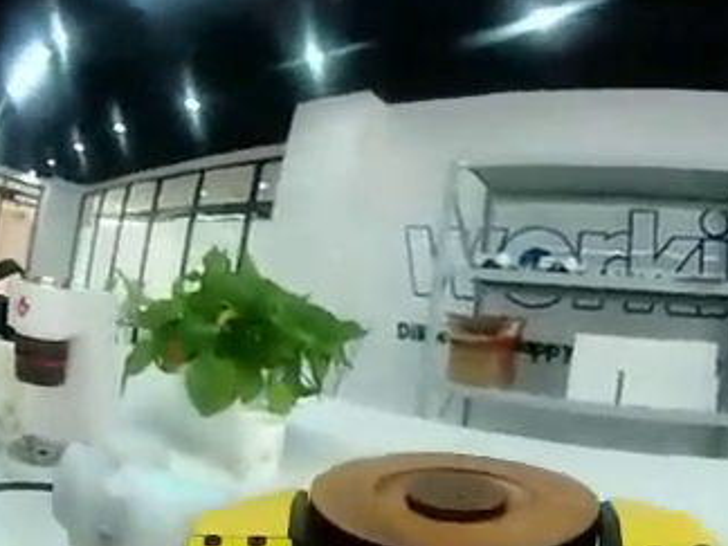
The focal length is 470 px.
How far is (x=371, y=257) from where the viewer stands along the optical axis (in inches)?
125.37

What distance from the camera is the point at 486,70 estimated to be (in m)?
3.043

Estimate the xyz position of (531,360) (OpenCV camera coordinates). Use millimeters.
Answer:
(902, 485, 2461)

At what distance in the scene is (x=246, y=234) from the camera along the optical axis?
4548 millimetres

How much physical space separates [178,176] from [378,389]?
3.795 m

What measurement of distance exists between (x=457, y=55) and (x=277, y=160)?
223.1 cm

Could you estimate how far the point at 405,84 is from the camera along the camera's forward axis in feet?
11.076

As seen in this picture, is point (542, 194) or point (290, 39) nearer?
point (542, 194)

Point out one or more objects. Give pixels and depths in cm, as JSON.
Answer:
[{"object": "potted plant", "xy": [234, 338], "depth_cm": 66.0}, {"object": "lid", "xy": [455, 529], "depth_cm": 8.9}]

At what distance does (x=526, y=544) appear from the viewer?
0.080 meters

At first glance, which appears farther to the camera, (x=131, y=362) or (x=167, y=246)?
(x=167, y=246)

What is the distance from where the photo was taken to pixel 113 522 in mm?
143

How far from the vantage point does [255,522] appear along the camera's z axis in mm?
93

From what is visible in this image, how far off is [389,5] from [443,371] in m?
2.201

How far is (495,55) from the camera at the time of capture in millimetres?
2874

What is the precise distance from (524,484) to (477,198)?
282.1 centimetres

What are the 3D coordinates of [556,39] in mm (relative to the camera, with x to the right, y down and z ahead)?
(1146, -1502, 2584)

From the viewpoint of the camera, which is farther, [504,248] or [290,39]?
[290,39]
